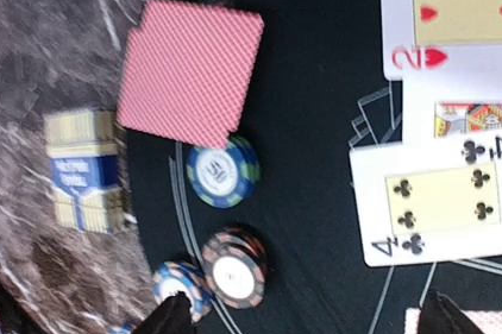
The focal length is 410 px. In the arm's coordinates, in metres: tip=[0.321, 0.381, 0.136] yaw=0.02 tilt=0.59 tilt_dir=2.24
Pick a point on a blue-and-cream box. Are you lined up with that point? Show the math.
Blue-and-cream box: pixel (82, 149)
Where the gripper would land: (393, 215)
Gap right in the picture: about -0.212 m
Gap up in the picture: about 0.028 m
Picture right, in the arm's axes = (cos(yaw), sin(yaw)) = (cos(0.02), sin(0.02)) = (1.000, 0.020)
Picture up, in the arm's axes = (-sin(yaw), cos(yaw)) = (-0.020, 1.000)
Move = gap right * picture right + gap up * picture up = -0.212 * (1.000, 0.020) + 0.028 * (-0.020, 1.000) = (-0.213, 0.024) m
Goal = tip + move = (0.321, 0.381) + (-0.213, 0.024) = (0.108, 0.405) m
Distance to move = sqrt((-0.213)^2 + 0.024^2) = 0.214 m
Lined up (within 0.02 m)? 0.214 >= 0.02, so no
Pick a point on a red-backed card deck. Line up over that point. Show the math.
Red-backed card deck: pixel (190, 56)
Where the gripper would land: (393, 215)
Gap right in the picture: about -0.113 m
Gap up in the picture: about 0.086 m
Picture right, in the arm's axes = (cos(yaw), sin(yaw)) = (cos(0.02), sin(0.02)) = (1.000, 0.020)
Picture up, in the arm's axes = (-sin(yaw), cos(yaw)) = (-0.020, 1.000)
Move = gap right * picture right + gap up * picture up = -0.113 * (1.000, 0.020) + 0.086 * (-0.020, 1.000) = (-0.115, 0.084) m
Goal = tip + move = (0.321, 0.381) + (-0.115, 0.084) = (0.206, 0.465) m
Distance to move = sqrt((-0.115)^2 + 0.084^2) = 0.142 m
Lined up before the move (within 0.02 m)? 0.142 >= 0.02, so no
